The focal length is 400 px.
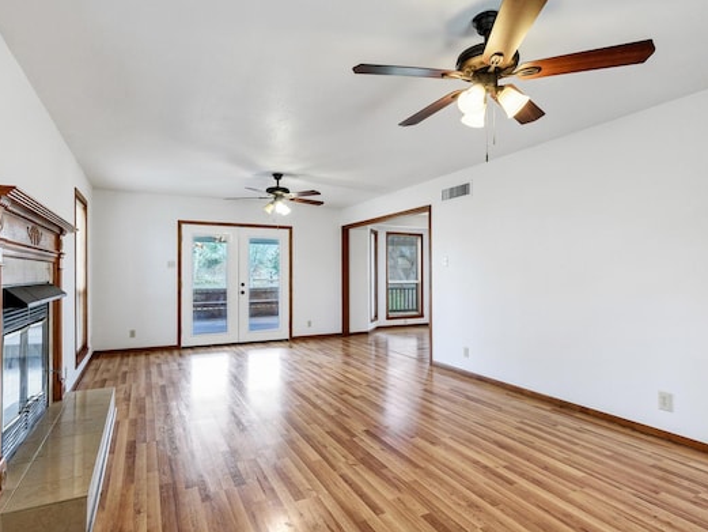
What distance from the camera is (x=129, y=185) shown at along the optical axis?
6.09 metres

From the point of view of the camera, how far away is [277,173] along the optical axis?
5.20 m

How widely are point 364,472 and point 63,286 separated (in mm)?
3365

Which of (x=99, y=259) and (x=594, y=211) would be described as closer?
(x=594, y=211)

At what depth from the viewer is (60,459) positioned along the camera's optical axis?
2.47 metres

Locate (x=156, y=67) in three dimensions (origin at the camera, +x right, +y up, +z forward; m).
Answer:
(-1.26, 1.27, 2.55)

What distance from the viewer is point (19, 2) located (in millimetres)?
1924

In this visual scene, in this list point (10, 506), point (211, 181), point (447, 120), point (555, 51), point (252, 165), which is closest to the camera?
point (10, 506)

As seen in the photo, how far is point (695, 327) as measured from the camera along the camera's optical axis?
3.05 metres

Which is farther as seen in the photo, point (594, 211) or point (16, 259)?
point (594, 211)

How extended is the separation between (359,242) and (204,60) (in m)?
6.29

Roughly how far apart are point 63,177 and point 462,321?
4732 mm

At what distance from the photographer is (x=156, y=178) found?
18.5 feet

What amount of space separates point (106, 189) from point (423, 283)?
22.3 feet

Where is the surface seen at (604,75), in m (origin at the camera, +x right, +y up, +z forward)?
(1.68, 1.28, 2.69)

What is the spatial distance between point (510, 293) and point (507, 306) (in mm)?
159

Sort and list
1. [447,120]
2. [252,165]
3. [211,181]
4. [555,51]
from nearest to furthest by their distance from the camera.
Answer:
[555,51], [447,120], [252,165], [211,181]

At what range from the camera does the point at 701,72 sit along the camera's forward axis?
2702 millimetres

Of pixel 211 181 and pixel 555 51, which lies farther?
pixel 211 181

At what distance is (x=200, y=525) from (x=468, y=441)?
6.51ft

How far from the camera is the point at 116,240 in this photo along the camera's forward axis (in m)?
6.53

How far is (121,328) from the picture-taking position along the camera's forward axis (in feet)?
21.6

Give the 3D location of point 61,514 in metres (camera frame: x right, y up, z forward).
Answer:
(-1.44, -1.22, 2.01)
